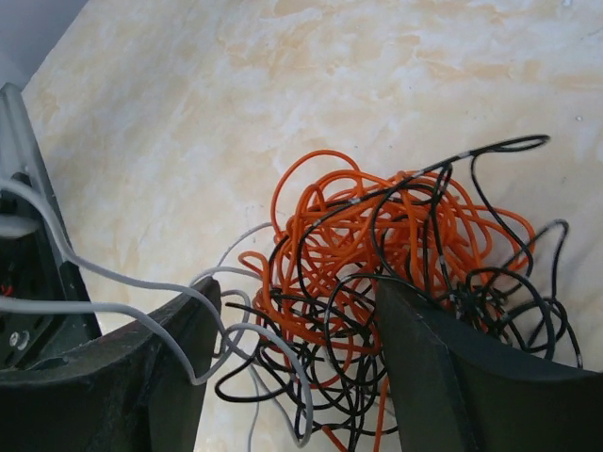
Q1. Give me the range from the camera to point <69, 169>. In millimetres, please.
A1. 363

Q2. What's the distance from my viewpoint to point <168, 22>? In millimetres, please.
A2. 356

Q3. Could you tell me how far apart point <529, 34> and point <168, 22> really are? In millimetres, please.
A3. 298

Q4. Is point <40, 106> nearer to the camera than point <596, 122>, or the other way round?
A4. point <596, 122>

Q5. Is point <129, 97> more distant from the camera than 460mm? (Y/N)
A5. N

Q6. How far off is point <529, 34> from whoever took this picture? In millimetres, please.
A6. 173

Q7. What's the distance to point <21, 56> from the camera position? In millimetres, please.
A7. 521

